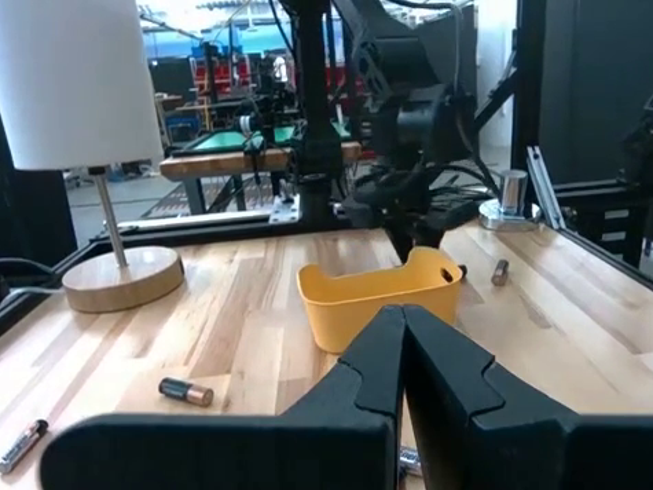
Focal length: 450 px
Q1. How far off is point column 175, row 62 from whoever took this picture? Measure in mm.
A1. Its depth is about 3107 mm.

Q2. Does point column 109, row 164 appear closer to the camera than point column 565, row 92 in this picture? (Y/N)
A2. Y

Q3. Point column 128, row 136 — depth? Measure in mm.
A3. Approximately 533 mm.

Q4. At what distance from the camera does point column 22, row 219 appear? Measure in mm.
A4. Somewhere near 2581 mm.

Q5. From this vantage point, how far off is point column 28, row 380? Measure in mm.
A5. Somewhere near 439 mm.

